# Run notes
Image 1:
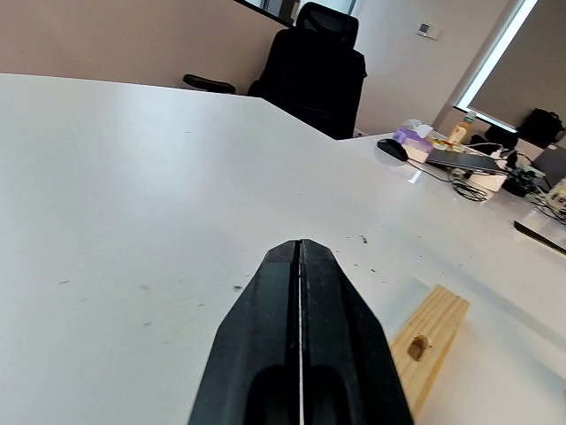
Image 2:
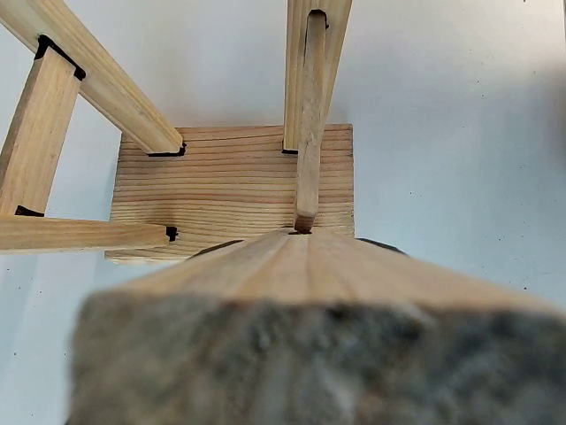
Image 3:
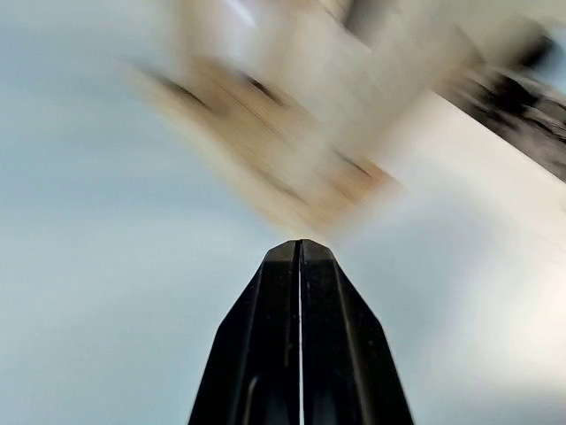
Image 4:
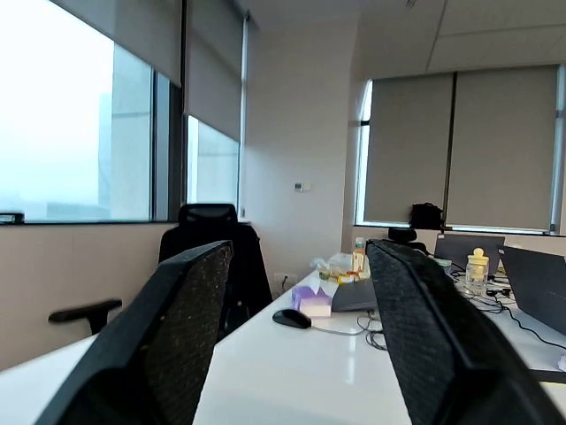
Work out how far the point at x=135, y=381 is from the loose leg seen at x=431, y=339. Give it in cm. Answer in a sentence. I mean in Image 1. They're about 19.9 centimetres apart.
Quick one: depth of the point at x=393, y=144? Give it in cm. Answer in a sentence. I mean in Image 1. The point at x=393, y=144 sits about 77.9 centimetres away.
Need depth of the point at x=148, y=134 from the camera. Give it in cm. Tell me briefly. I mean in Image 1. Roughly 34.1 centimetres from the viewpoint.
